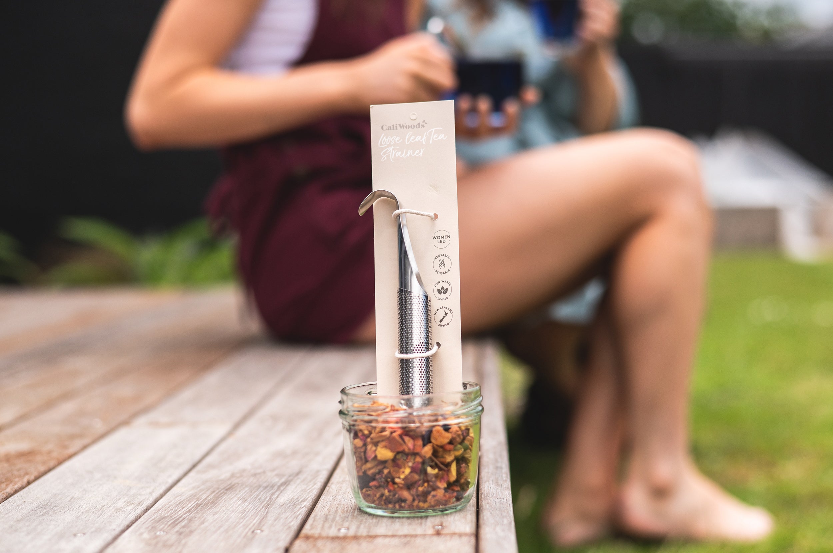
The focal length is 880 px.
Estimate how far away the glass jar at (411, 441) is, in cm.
69.5
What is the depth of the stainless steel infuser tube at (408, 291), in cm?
71.2
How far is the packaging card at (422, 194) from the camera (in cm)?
71.5
